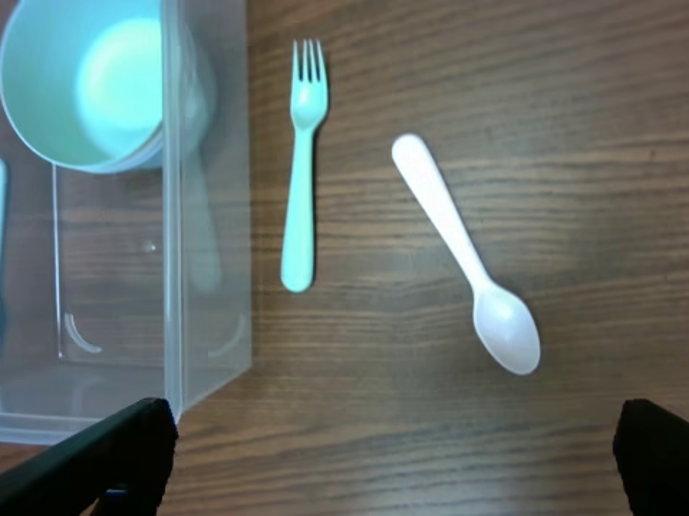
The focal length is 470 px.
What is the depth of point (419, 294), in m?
0.29
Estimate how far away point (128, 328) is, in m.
0.34
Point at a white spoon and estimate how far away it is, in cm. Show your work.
Position in the image: (504, 324)
Endpoints: (393, 145), (533, 371)
Span in pixels = sqrt((533 - 393)^2 + (371 - 145)^2) = 266 px
Actual span: about 15.9 cm
Depth = focal length * actual span / span in pixels = 470 * 15.9 / 266 = 28.1 cm
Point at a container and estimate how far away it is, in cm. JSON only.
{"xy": [128, 251], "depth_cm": 33.7}
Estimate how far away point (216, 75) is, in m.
0.30
